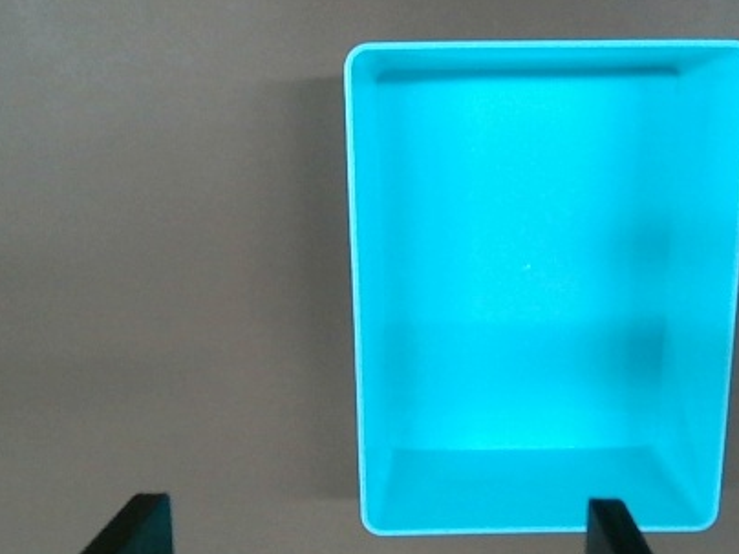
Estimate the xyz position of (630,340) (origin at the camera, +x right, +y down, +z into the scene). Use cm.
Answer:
(18.9, 4.7, 50.0)

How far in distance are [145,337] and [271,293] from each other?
0.326 feet

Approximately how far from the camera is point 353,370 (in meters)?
0.527

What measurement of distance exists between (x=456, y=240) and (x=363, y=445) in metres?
0.157

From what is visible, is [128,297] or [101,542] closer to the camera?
[101,542]

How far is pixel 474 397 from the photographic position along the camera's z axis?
1.714 feet

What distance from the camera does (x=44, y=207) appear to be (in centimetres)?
51.5

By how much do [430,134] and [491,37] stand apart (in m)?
0.076

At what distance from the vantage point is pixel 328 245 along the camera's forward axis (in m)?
0.506

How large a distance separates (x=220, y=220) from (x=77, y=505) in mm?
256

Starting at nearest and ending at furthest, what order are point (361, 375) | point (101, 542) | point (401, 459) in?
point (101, 542) → point (361, 375) → point (401, 459)

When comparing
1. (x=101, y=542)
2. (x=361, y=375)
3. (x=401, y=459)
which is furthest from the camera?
(x=401, y=459)

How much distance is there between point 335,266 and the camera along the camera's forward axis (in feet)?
1.672

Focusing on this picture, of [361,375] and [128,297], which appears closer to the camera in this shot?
[361,375]

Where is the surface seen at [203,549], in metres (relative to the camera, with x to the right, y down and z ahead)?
(-0.127, 0.212, 0.568)

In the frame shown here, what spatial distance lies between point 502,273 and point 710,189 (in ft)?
0.500

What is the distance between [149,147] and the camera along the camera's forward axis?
0.498 m

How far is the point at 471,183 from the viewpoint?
483mm

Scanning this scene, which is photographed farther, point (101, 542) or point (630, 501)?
point (630, 501)

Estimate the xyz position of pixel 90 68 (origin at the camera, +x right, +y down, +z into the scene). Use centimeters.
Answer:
(-18.7, -14.1, 48.8)

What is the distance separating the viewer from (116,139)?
0.499 meters

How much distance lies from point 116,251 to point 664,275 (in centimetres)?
38.9

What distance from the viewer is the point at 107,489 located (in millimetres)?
565
